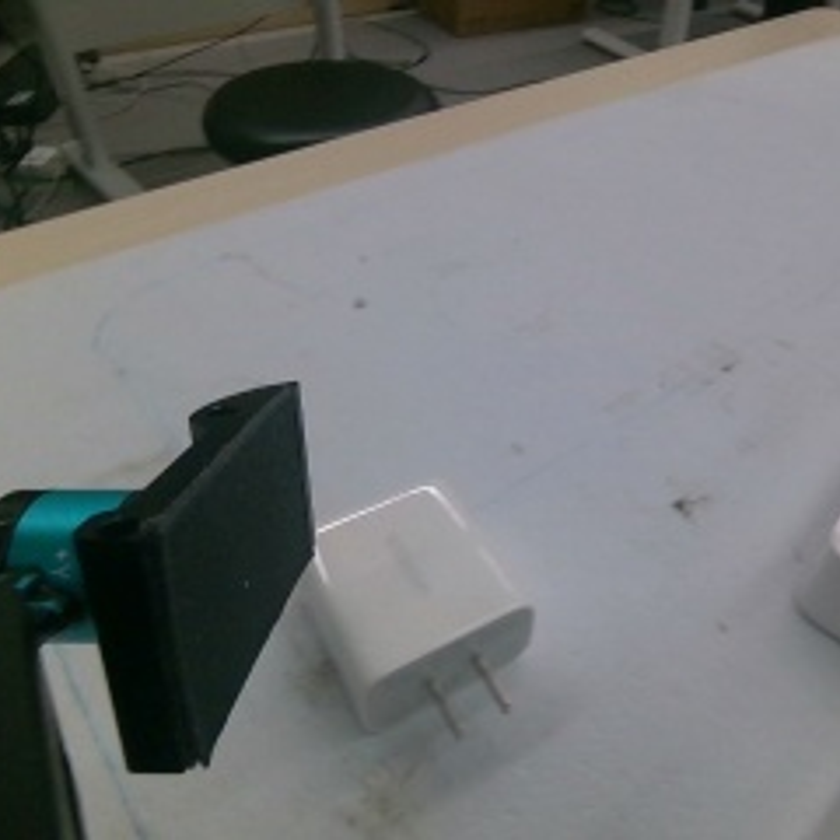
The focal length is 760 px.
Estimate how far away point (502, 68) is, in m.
2.276
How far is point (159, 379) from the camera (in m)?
0.263
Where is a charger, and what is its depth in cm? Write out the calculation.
Pixel: (421, 607)
Opposite edges: (374, 506), (454, 685)
Size in pixels = √((454 - 374)² + (685 - 506)²) = 196 px
True size ≈ 4.9 cm
Depth = focal length · true size / size in pixels = 760 · 4.9 / 196 = 19.0 cm
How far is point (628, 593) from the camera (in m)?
0.215
